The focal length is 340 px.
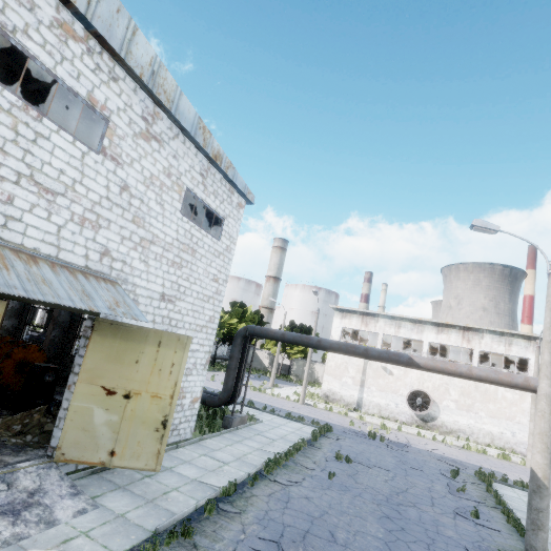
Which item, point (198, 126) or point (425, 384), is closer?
point (198, 126)

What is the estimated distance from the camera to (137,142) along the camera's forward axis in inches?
394

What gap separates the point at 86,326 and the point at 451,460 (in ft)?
71.9

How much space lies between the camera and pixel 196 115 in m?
11.9

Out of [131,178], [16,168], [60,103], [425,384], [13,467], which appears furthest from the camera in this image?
[425,384]

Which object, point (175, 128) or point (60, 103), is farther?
point (60, 103)

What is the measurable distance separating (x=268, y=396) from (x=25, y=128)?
27.8m

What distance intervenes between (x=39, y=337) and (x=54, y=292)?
26299 mm

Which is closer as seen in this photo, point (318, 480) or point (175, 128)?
point (175, 128)

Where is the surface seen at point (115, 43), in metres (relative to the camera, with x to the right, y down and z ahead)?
(-4.14, -5.95, 8.71)

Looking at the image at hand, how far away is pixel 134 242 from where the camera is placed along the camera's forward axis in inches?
403

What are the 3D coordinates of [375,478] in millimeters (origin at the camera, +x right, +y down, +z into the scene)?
(4192, 8577, 14038)

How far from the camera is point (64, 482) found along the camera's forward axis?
7.85 m

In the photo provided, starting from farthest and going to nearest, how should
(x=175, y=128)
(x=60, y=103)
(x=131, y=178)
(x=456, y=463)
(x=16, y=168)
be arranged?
(x=456, y=463) → (x=60, y=103) → (x=175, y=128) → (x=131, y=178) → (x=16, y=168)

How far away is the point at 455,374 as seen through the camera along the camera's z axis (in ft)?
45.9

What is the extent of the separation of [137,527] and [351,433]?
17.6 m

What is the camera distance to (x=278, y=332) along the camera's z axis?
17.1 meters

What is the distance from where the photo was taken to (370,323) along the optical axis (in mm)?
34445

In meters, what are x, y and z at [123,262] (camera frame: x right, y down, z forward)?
(-4.58, -0.38, 9.94)

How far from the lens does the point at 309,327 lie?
62.3 m

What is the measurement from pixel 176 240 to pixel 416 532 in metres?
12.0

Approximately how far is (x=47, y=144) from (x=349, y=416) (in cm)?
2879

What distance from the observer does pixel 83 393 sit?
879 centimetres
